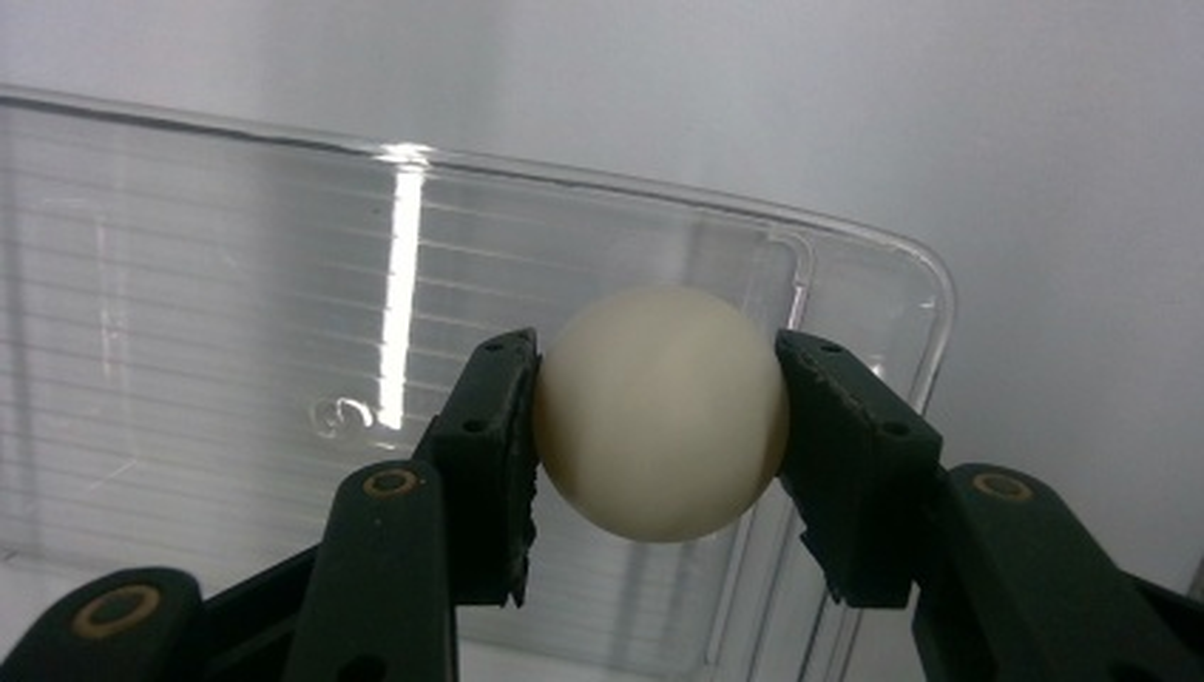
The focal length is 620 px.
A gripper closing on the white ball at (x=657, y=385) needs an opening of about 4 cm.
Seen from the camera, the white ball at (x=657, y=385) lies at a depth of 8 cm.
